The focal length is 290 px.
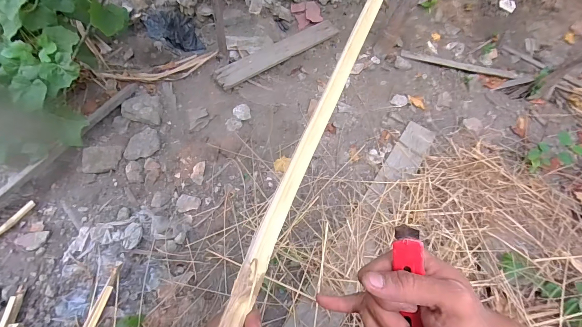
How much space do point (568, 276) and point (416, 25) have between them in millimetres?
1068

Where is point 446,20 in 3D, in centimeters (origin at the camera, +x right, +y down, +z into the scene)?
(73.6, -67.7, 138.2)

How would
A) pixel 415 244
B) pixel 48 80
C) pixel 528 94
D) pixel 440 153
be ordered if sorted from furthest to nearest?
pixel 528 94, pixel 440 153, pixel 48 80, pixel 415 244

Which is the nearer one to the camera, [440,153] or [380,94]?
[440,153]

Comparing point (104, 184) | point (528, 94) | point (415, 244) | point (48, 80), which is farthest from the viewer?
point (528, 94)

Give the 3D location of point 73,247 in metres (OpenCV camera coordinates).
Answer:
(-0.589, 0.229, 0.794)

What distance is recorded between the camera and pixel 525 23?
132.5 cm

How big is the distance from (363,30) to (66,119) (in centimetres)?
84.5

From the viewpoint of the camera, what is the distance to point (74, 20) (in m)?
0.988

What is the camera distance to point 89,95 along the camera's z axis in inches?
38.60

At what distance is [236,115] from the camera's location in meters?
1.013

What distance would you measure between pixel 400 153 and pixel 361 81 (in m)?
0.344

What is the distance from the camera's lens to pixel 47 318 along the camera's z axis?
2.257ft

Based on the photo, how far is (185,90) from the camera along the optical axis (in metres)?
1.048

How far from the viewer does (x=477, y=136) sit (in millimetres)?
1057

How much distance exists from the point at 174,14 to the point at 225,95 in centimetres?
40.9

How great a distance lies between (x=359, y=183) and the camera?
0.937 meters

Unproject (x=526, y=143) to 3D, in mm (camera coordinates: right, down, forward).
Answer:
(848, -71, 1053)

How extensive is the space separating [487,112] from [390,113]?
0.394 metres

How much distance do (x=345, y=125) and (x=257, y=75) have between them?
1.261ft

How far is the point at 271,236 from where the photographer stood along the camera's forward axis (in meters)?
0.264

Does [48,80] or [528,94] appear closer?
[48,80]

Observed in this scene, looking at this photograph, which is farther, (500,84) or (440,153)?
(500,84)
